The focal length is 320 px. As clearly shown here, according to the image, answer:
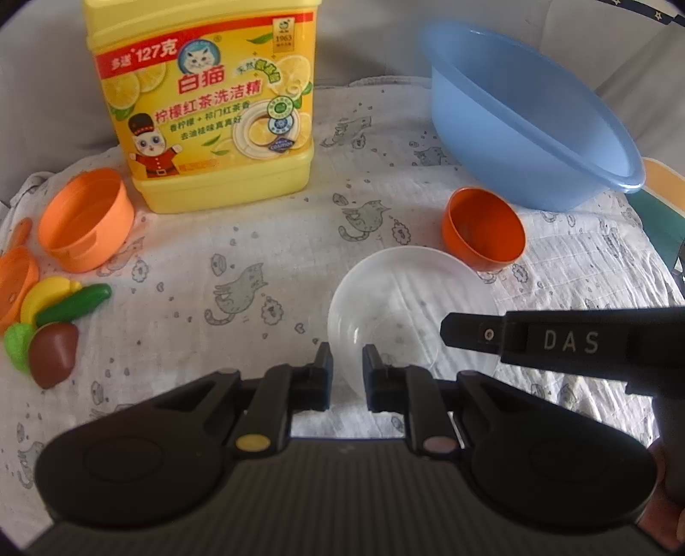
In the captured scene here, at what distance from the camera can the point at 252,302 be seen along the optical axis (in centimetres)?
19.6

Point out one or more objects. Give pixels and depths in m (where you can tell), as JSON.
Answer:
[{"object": "small orange bowl", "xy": [486, 231], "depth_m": 0.232}, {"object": "blue basin", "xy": [522, 124], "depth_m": 0.179}, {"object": "orange toy cup", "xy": [84, 218], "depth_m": 0.212}, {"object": "big yellow detergent bottle", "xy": [205, 111], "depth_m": 0.167}, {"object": "clear plastic bowl", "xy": [410, 299]}]

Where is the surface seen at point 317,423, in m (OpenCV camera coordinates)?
(-0.015, 0.082, 0.161)

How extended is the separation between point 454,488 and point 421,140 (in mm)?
321

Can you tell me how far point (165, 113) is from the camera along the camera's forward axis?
159 millimetres

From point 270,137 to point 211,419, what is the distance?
7.34 inches

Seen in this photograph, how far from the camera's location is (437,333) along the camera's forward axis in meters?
0.197

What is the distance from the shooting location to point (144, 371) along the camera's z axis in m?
0.163

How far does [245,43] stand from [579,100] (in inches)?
15.72

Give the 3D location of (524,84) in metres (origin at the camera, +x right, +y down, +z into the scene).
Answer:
(0.239, -0.255, 0.320)

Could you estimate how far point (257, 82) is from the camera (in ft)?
0.537

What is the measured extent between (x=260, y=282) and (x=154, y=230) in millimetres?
105

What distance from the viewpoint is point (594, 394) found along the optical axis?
17.4 centimetres

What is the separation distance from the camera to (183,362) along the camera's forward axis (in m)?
0.170

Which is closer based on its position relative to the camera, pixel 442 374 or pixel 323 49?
pixel 442 374

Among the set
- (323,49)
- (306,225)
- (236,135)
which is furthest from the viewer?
(323,49)

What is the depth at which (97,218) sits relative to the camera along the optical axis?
217 mm

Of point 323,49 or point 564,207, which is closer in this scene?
point 564,207
